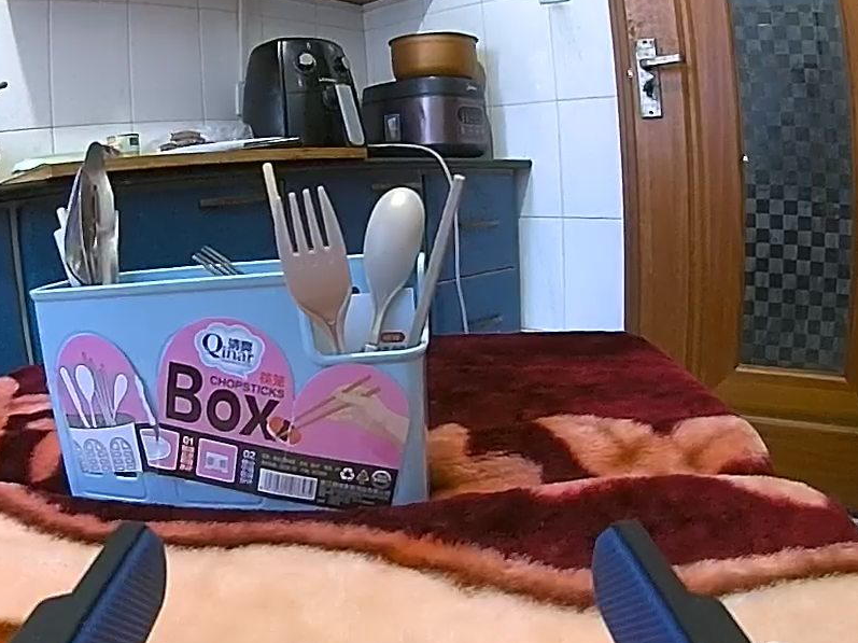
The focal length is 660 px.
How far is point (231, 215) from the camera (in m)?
1.00
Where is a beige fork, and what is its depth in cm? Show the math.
Position in the image: (315, 265)
Edge pixels: (280, 263), (345, 247)
Size in pixels = sqrt((345 - 280)**2 + (263 - 247)**2) = 67 px
Physical size ~ 2.6 cm
Depth = focal length * physical size / size in pixels = 660 * 2.6 / 67 = 25.6 cm
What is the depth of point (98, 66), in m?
1.26
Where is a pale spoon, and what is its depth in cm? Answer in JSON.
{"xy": [391, 254], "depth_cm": 31.5}
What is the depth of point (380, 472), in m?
0.29
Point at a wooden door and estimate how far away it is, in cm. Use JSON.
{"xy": [773, 82], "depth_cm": 111.2}
